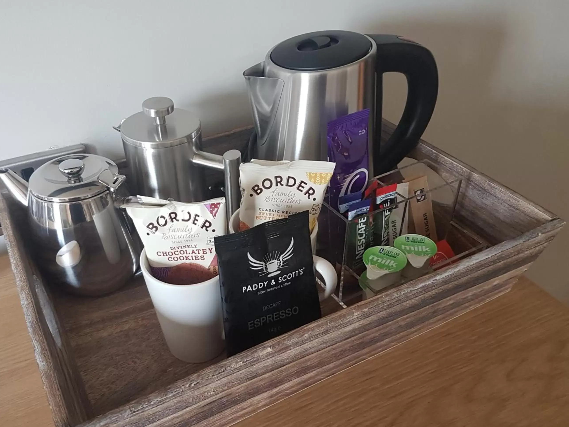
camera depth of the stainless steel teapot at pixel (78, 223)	593 millimeters
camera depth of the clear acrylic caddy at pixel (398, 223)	636 millimeters
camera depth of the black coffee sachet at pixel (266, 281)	535 millimeters
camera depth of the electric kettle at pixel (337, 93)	611 millimeters
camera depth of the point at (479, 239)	651 millimeters
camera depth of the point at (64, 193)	585 millimeters
